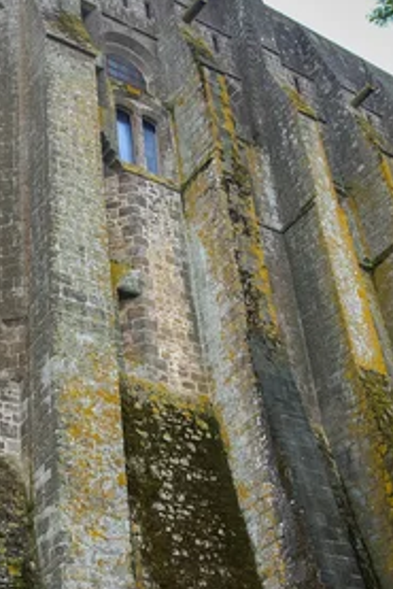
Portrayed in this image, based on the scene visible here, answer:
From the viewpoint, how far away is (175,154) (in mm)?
18668

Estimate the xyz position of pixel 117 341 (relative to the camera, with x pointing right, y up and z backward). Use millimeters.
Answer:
(-1198, -714, -13977)

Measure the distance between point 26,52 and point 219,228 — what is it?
5.04m

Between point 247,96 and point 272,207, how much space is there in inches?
155

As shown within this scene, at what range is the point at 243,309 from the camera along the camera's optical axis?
48.7 feet

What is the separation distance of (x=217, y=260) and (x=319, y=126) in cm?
631

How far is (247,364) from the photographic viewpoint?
1428 cm

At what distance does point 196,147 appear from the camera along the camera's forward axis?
18.0m

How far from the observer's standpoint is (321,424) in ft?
53.9

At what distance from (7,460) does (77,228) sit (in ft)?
12.6

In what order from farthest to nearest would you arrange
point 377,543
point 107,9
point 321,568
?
point 107,9 → point 377,543 → point 321,568

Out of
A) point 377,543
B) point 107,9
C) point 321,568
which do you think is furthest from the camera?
point 107,9

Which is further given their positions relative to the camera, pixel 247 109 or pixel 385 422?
pixel 247 109

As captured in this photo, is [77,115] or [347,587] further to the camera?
[77,115]

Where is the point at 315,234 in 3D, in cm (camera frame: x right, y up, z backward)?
(229, 113, -1825)

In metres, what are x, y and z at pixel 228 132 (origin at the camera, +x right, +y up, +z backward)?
(0.58, 3.04, -17.89)

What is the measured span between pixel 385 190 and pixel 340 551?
1062 cm

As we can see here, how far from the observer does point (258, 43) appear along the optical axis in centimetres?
2375

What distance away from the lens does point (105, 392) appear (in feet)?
41.1

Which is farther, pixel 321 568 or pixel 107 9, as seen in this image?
pixel 107 9

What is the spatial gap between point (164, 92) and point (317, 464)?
989cm

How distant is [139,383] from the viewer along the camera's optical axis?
1451 centimetres

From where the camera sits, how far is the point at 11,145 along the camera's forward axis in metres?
16.0
